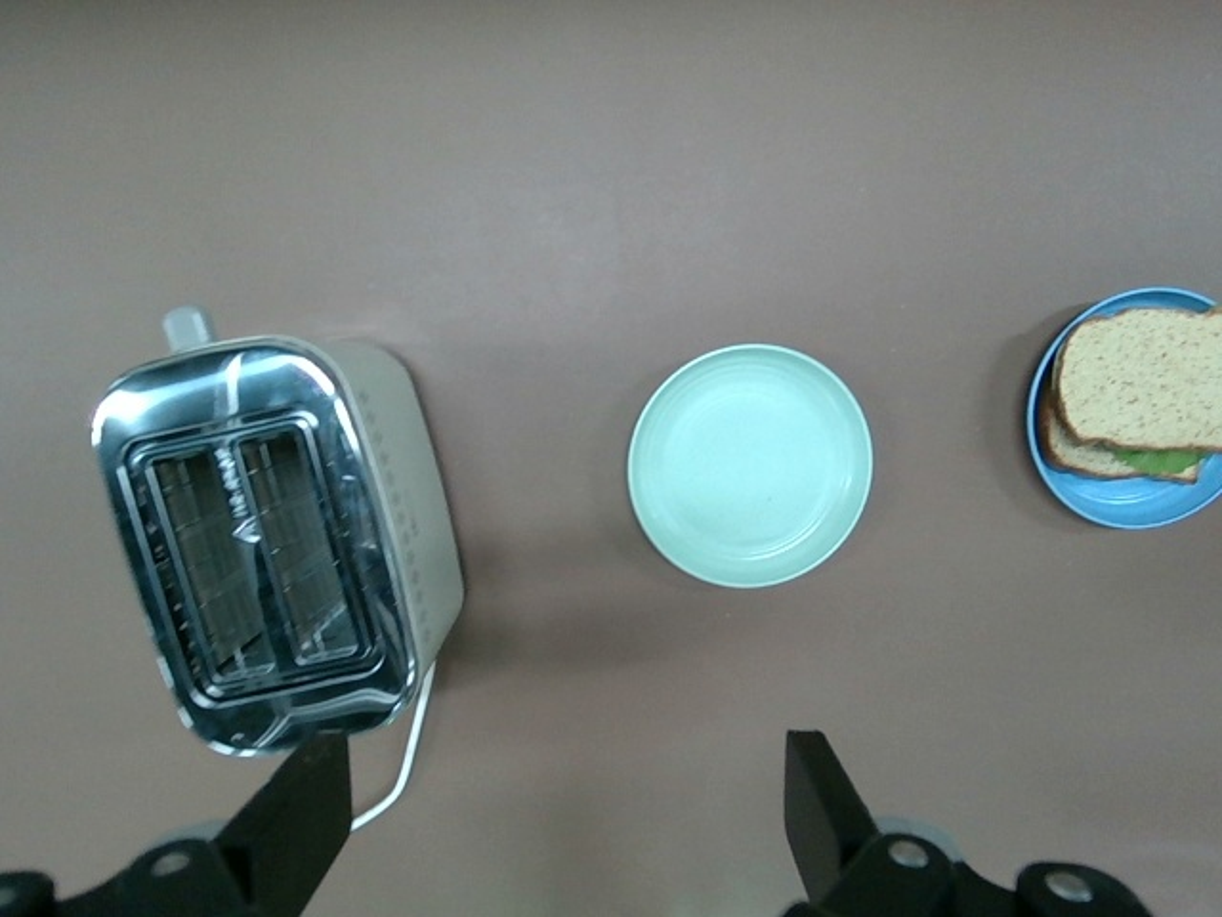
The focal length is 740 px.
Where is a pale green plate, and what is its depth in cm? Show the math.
Location: (749, 457)
Edge pixels: (640, 521), (860, 411)
Span in the image = √((860 - 640)² + (521 - 411)²) = 246 px
Physical span ≈ 19.9 cm
Depth = focal length · physical span / span in the image = 740 · 19.9 / 246 = 59.9 cm
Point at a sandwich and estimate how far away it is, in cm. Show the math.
Location: (1131, 402)
Edge pixels: (1129, 310), (1129, 476)
Span in the image = 476 - 310 = 166 px
Physical span ≈ 13.7 cm
Depth = focal length · physical span / span in the image = 740 · 13.7 / 166 = 61.1 cm
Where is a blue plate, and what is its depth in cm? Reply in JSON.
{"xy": [1135, 501], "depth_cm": 62.6}
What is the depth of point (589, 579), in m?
0.63
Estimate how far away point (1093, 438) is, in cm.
59.9
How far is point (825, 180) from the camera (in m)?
0.59
